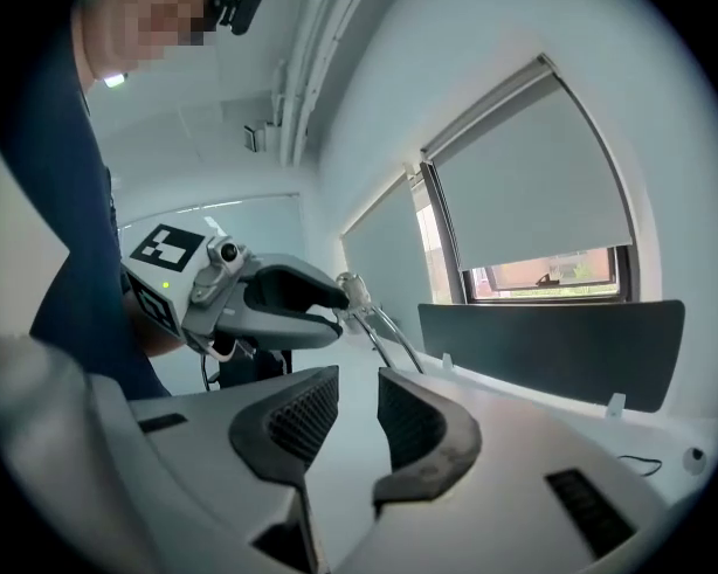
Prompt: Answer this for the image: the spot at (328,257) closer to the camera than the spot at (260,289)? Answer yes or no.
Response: no

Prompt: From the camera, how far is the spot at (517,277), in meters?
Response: about 0.791 m

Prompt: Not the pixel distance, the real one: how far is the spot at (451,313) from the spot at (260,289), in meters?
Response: about 0.602 m

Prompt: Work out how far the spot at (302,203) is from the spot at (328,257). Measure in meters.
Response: about 0.722 m

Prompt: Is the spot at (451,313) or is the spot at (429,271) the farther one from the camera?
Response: the spot at (429,271)

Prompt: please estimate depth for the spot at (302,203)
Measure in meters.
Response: about 1.928 m

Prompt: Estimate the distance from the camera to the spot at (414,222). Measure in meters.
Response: about 0.942 m

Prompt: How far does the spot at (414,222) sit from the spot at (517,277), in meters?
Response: about 0.674 m

